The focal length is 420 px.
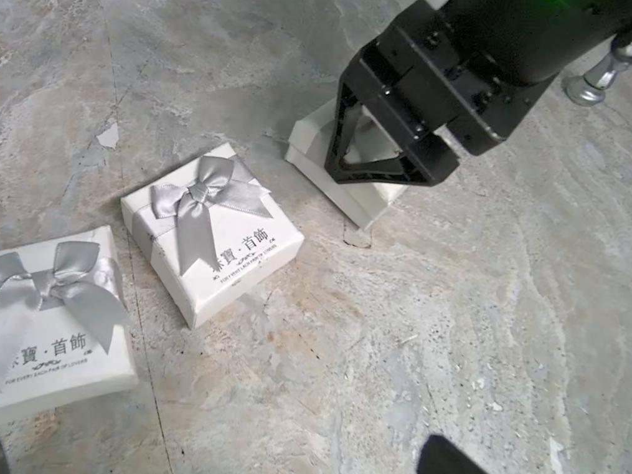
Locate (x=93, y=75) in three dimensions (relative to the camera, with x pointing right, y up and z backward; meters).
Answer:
(-0.170, 0.117, -0.287)

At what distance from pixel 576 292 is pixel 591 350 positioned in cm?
3.5

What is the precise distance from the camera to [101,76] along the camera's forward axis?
288 mm

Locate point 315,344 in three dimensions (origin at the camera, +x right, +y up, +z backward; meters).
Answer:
(-0.003, -0.057, -0.250)

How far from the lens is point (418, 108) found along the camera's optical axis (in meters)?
0.204

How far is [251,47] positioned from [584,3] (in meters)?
0.242

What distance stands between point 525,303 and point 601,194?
125mm

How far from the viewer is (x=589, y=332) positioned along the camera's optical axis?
0.311 m

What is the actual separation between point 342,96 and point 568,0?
0.093 m

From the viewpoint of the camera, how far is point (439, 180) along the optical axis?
0.705 feet

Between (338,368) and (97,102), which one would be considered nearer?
(338,368)

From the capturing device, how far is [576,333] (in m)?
0.308

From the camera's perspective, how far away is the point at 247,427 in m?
0.219

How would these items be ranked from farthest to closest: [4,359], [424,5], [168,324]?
[168,324]
[424,5]
[4,359]

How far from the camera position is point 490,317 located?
0.294 metres

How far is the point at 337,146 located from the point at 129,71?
17.6 cm

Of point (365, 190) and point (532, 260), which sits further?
point (532, 260)

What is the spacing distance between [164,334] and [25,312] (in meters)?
0.075

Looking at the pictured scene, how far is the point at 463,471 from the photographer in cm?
9.2

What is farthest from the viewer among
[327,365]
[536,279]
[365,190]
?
[536,279]

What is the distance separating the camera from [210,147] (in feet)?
0.947

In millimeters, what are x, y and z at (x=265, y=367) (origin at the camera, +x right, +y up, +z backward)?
(-30, -67, -235)

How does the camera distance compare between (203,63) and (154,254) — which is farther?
(203,63)
